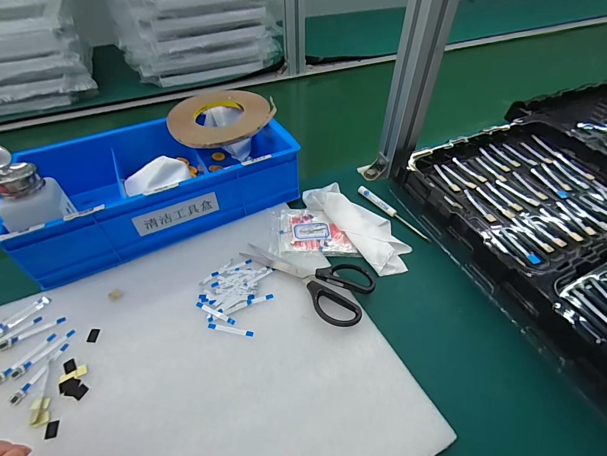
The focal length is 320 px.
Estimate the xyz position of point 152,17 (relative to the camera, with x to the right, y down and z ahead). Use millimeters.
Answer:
(-319, -445, 679)

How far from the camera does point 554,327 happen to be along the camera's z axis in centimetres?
32.0

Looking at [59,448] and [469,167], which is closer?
[59,448]

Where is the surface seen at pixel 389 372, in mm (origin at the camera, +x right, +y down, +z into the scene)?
(84, 140, 312)

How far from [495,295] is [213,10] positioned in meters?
0.77

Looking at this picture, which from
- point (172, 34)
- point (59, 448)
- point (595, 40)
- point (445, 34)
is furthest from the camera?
point (595, 40)

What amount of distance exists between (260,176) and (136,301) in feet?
0.69

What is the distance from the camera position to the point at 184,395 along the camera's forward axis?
30.1 cm

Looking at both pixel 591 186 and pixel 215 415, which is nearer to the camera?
pixel 215 415

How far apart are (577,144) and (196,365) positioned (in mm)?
638

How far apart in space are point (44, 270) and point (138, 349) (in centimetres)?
14.7

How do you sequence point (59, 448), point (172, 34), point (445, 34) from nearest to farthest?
point (59, 448) < point (445, 34) < point (172, 34)

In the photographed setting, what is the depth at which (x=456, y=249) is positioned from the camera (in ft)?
1.32

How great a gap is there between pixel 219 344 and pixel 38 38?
2.573 ft

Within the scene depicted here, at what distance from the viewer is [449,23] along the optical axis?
372mm

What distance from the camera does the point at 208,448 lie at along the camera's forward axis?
0.896 ft

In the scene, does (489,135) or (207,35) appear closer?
(489,135)

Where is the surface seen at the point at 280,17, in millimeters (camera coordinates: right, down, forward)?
(-56, -509, 780)

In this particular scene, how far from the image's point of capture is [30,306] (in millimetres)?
356

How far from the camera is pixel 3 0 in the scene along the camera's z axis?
768mm

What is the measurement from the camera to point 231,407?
294mm

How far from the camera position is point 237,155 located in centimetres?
55.6

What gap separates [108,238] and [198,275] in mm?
111
